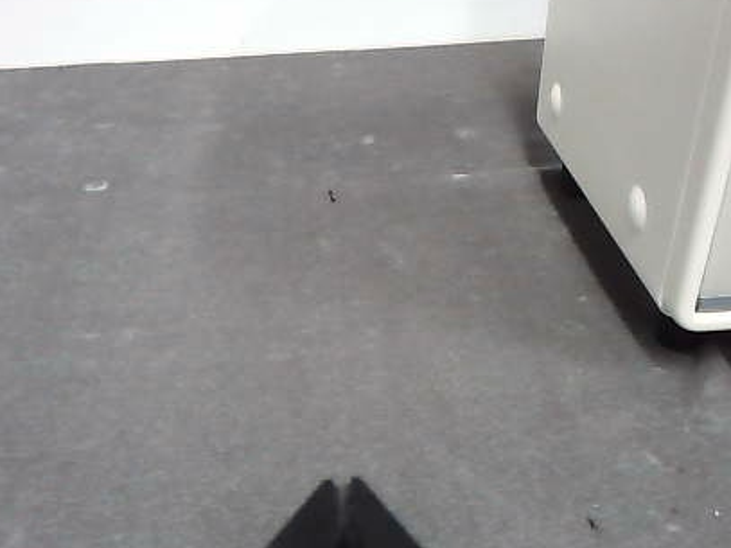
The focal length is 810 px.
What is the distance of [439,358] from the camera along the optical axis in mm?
341

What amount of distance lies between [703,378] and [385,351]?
12.7 cm

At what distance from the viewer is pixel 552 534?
260 millimetres

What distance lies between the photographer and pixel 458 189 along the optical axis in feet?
1.575

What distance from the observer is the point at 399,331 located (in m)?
0.359

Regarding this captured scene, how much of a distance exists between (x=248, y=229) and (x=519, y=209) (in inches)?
5.90

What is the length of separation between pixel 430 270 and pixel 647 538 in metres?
0.177

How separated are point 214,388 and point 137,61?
47.0 cm

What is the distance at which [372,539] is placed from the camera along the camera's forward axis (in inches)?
3.87

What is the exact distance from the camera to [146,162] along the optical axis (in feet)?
1.722

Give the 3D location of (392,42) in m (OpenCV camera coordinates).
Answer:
(0.023, -0.203, 0.724)

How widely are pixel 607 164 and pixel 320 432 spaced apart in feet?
0.583

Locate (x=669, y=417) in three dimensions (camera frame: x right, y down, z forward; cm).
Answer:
(11.3, 5.4, 30.7)

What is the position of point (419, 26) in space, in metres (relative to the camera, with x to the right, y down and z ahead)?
(0.046, -0.215, 0.719)

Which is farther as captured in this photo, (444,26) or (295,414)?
(444,26)

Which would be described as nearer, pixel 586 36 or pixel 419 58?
pixel 586 36

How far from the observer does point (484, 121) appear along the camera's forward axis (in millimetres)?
569

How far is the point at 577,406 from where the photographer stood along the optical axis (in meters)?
0.313

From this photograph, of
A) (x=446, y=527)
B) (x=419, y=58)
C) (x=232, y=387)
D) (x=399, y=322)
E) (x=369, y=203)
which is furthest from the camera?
(x=419, y=58)

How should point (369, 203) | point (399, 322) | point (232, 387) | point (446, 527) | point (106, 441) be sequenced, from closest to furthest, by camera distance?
1. point (446, 527)
2. point (106, 441)
3. point (232, 387)
4. point (399, 322)
5. point (369, 203)

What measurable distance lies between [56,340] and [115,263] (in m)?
0.068

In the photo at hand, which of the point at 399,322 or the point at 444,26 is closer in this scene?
the point at 399,322

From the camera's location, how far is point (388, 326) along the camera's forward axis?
1.186 ft
